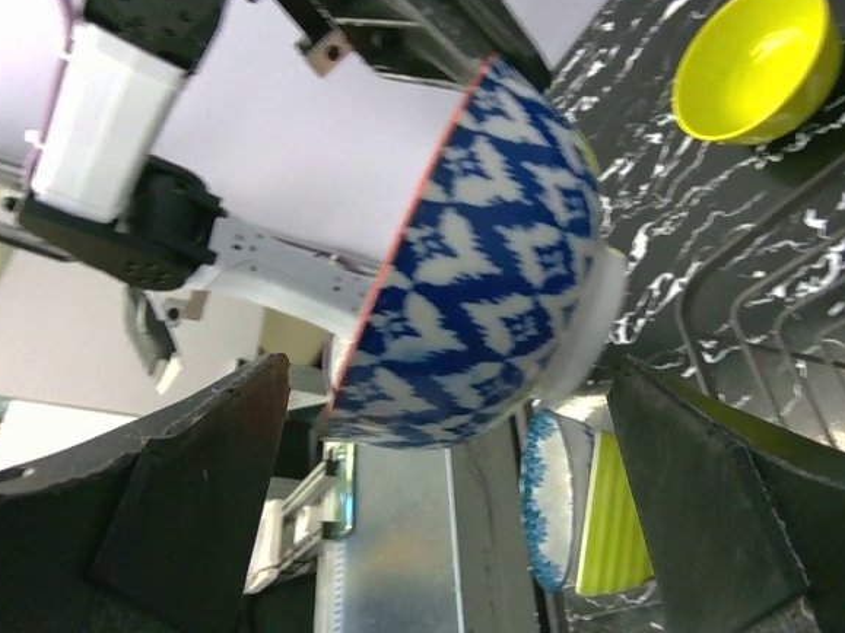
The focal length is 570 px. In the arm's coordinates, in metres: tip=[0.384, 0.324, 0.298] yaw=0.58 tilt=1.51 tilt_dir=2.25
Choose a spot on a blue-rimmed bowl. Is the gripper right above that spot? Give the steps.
Blue-rimmed bowl: at (550, 502)
Spot straight below the gripper: right of the image
Error right in the image ≈ -0.223 m
Error up in the image ≈ 0.036 m
Image right, in the arm's axes = (cos(yaw), sin(yaw)) = (cos(0.58), sin(0.58)) = (0.836, 0.548)
Image up, in the arm's axes = (-sin(yaw), cos(yaw)) = (-0.548, 0.836)
Move = error right × image right + error up × image up = -0.223 × (0.836, 0.548) + 0.036 × (-0.548, 0.836) = (-0.206, -0.092) m
Goal = tip + move = (0.384, 0.324) + (-0.206, -0.092) = (0.178, 0.232) m
Length of the move = √((-0.206)² + (-0.092)²) = 0.226 m
Lined up (within 0.02 m)? 0.226 ≥ 0.02, so no
